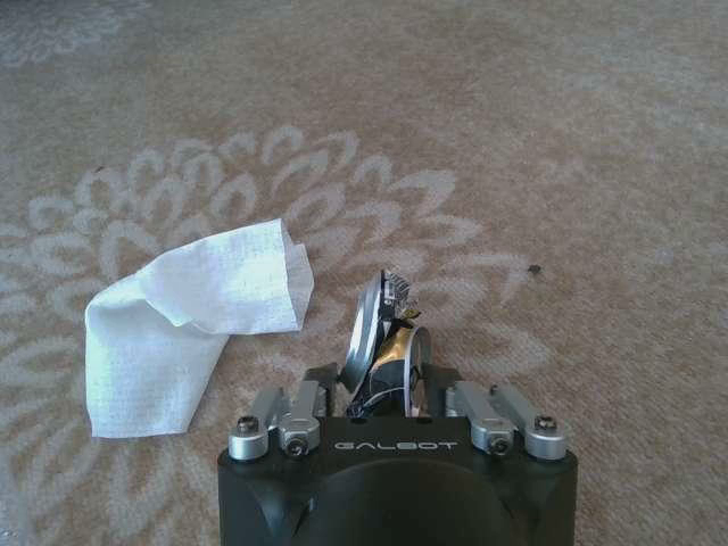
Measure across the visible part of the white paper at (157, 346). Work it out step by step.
True size ≈ 14.1 cm
Endpoints: (87, 409), (287, 233)
Apparent size = √((287 − 87)² + (409 − 233)²) = 266 px
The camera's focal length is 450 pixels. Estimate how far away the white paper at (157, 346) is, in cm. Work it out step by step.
Depth = focal length × true size ÷ apparent size = 450 × 14.1 ÷ 266 = 23.9 cm
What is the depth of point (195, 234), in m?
0.327
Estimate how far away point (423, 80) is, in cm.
42.3
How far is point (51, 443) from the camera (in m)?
0.239
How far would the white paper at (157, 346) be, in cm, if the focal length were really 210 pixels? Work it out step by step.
Depth = focal length × true size ÷ apparent size = 210 × 14.1 ÷ 266 = 11.1 cm
